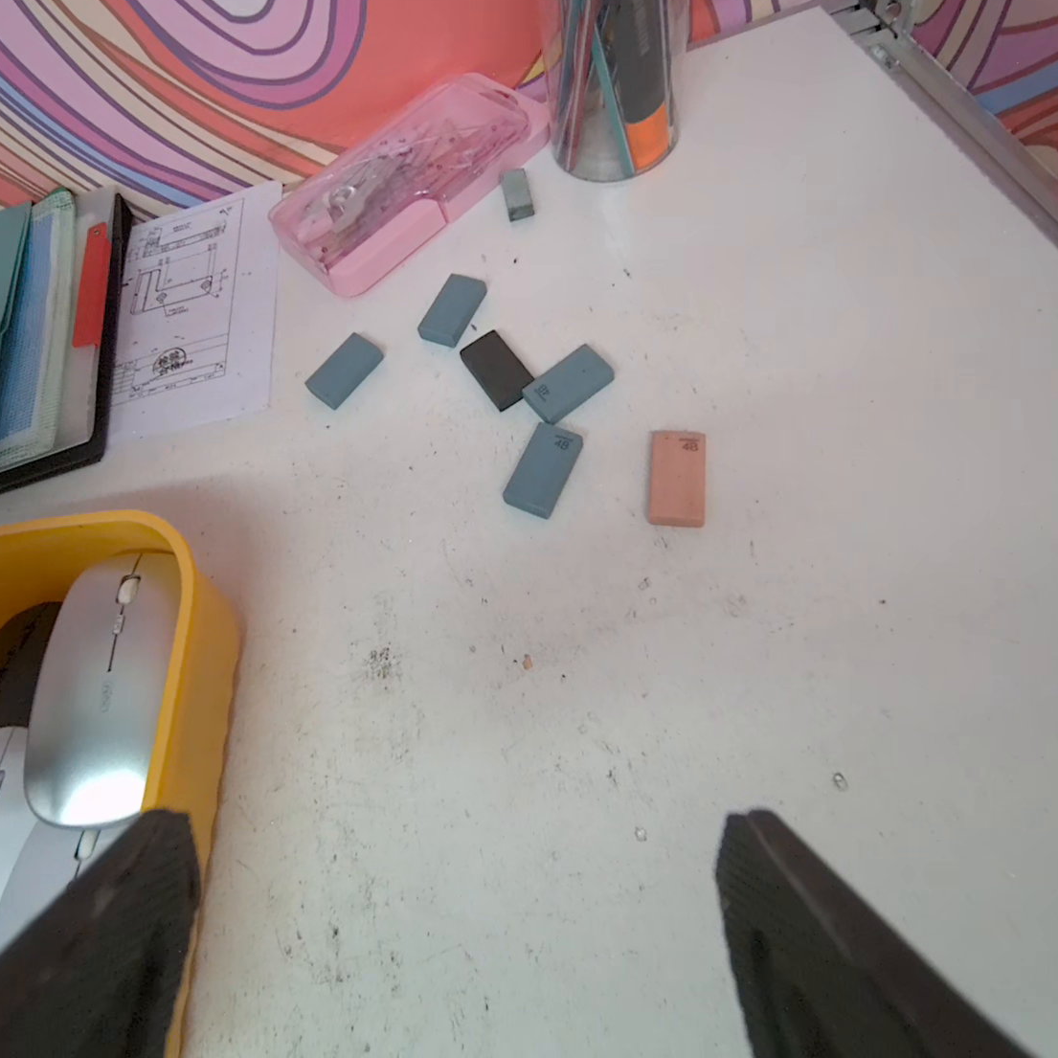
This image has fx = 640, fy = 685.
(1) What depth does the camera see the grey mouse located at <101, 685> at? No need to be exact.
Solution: 27 centimeters
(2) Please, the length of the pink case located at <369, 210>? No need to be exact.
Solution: 20 centimeters
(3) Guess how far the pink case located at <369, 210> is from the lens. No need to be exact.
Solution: 45 centimeters
